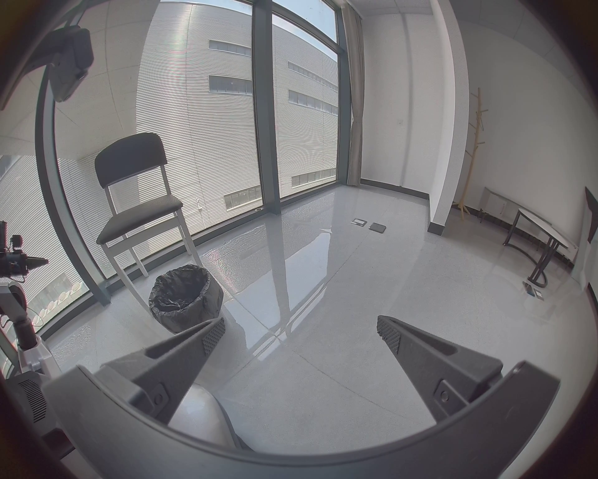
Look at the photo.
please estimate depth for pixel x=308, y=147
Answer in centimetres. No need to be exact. 174 cm or so.
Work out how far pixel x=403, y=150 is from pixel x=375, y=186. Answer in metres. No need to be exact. Roughly 0.71 m in a straight line.
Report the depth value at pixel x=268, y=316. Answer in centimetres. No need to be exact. Maybe 63 cm.
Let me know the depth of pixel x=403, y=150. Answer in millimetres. Maybe 1916 mm.
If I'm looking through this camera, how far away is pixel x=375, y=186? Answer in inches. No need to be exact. Roughly 95 in.
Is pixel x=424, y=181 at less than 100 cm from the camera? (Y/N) N
